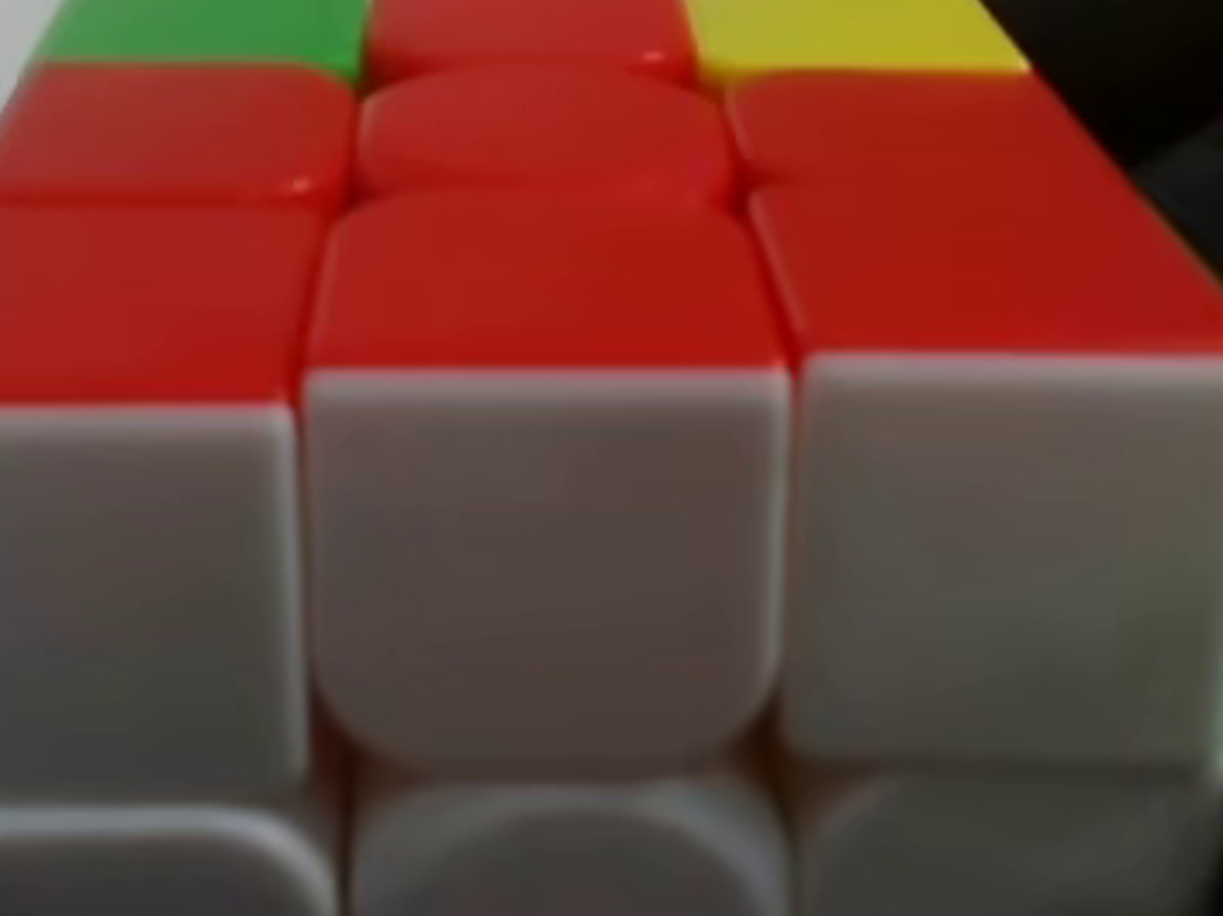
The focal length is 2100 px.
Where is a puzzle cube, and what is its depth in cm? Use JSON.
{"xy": [485, 883], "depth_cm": 8.4}
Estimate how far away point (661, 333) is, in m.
0.079
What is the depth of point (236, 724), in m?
0.081
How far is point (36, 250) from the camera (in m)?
0.088
